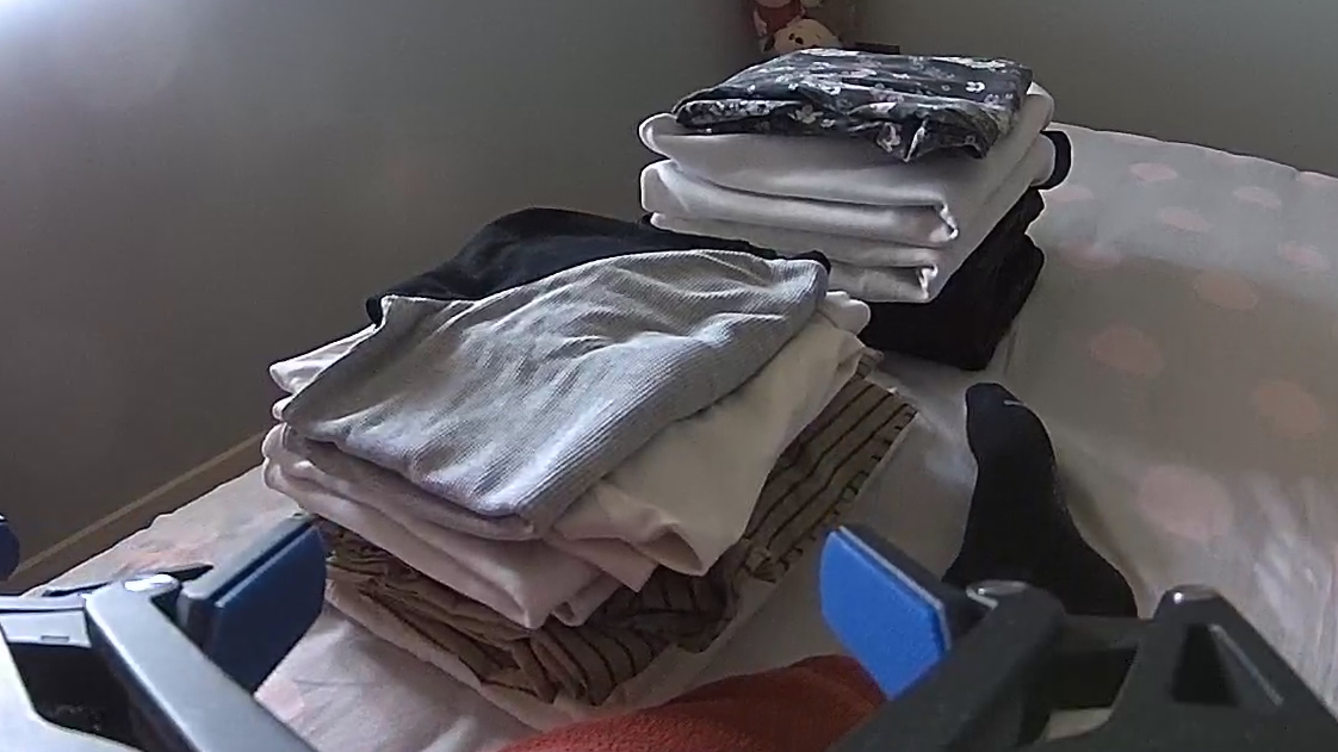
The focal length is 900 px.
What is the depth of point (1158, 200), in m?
0.880
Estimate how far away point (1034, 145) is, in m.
0.716
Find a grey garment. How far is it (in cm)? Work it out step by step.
Position in the image: (503, 404)
Edge pixels: (309, 440), (769, 361)
Apparent span = √((769 - 309)² + (440 - 361)²) = 467 px
Real span ≈ 23.8 cm
Depth = focal length × real span / apparent span = 900 × 23.8 / 467 = 45.9 cm
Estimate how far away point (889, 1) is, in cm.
207.6
